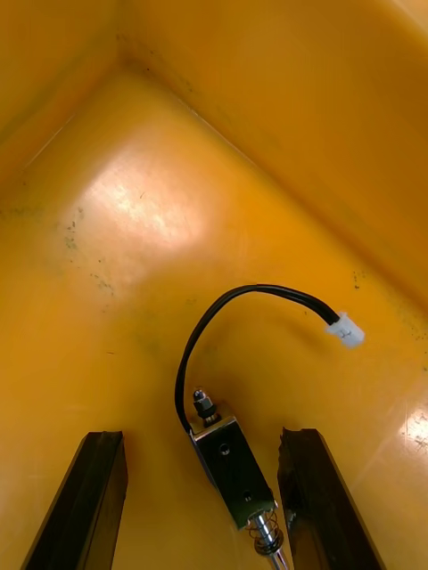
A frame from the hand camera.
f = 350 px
The depth at the white plug near (346, 333) is 8.8 cm.
Along the camera's viewing axis, the point at (291, 163) is 10.9 cm out.
The distance between the lens and the point at (130, 266) is 11.4 cm.
Of the point at (327, 435) and the point at (354, 89), nearest the camera position is the point at (354, 89).
